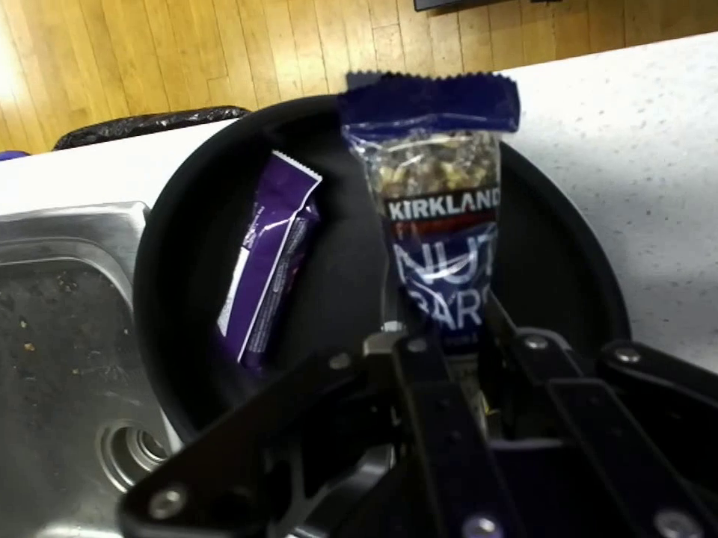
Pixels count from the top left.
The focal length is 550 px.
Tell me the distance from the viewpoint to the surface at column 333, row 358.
~12.1 cm

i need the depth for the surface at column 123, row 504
~8.2 cm

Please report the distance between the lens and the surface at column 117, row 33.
~147.9 cm

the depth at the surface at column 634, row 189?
~29.6 cm

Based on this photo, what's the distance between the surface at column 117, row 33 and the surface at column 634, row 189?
~155.1 cm

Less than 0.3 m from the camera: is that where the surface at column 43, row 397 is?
No

